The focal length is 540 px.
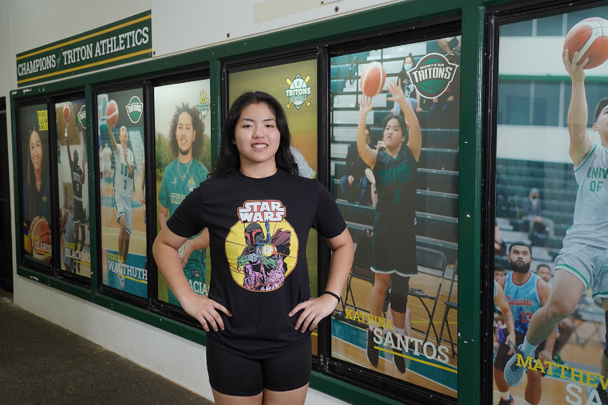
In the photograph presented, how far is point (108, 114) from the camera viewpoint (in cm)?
437

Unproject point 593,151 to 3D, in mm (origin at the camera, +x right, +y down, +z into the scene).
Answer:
(1001, -176, 1884)

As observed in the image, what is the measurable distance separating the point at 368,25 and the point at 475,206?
944 mm

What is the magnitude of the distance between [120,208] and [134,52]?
1.22 metres

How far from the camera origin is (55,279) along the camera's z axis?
5129 mm

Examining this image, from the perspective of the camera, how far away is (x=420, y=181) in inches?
94.7

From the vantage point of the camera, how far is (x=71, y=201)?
4973 millimetres

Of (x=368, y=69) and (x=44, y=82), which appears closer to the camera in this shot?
(x=368, y=69)

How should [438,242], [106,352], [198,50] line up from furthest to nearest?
1. [106,352]
2. [198,50]
3. [438,242]

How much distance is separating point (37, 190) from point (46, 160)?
0.36 meters

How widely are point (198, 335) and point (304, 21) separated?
204 cm

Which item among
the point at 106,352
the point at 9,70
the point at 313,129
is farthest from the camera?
the point at 9,70

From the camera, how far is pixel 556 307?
2002 mm

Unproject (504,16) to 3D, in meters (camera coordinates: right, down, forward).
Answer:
(0.76, -0.70, 2.06)

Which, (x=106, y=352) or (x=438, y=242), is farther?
(x=106, y=352)

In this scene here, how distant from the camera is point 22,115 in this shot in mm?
5574

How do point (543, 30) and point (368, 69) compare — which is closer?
point (543, 30)

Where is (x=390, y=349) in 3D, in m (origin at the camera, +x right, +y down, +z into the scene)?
(0.41, 0.70, 2.58)

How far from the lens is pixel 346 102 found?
2.68 m

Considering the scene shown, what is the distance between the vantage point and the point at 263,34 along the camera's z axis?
9.73ft

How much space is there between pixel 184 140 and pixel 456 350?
2.27 m

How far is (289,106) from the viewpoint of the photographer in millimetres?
2949

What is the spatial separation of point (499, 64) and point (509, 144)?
0.31 metres
